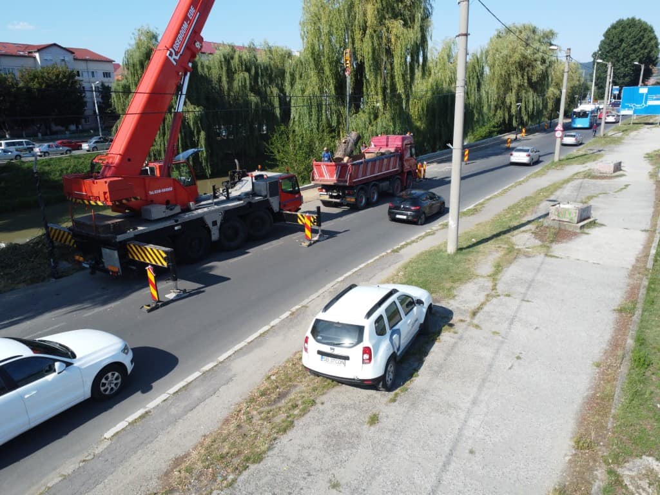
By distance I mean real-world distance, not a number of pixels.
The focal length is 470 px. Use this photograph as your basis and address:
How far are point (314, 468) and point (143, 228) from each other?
9.84m

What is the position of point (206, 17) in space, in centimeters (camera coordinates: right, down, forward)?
(-381, -709, 1448)

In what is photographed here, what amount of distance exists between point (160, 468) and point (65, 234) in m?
10.5

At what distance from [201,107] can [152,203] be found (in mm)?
21924

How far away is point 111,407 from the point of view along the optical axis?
319 inches

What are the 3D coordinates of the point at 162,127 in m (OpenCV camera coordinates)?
(-11.51, -8.23, 32.28)

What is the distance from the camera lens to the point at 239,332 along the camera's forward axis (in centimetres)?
1070

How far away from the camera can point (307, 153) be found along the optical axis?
31.2m

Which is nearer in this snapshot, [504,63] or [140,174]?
[140,174]

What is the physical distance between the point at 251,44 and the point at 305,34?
448 inches

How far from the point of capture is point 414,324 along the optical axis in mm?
9125

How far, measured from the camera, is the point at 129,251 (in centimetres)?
1337

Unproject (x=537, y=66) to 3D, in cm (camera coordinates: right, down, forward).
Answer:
(2306, -2019, 5219)

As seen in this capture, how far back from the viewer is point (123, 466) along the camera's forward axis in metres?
6.64

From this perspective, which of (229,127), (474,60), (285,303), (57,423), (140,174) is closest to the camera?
(57,423)

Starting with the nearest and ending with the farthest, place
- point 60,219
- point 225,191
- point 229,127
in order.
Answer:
point 225,191 → point 60,219 → point 229,127

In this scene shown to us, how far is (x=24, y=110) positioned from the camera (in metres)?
55.1

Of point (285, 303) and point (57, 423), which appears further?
point (285, 303)

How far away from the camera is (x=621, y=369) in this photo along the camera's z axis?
818 centimetres

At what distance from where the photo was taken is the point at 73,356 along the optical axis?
25.7 ft

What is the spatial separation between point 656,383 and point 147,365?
9.12 m

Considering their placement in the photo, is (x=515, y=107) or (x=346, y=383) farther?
(x=515, y=107)

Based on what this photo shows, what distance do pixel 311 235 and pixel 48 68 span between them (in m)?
60.4
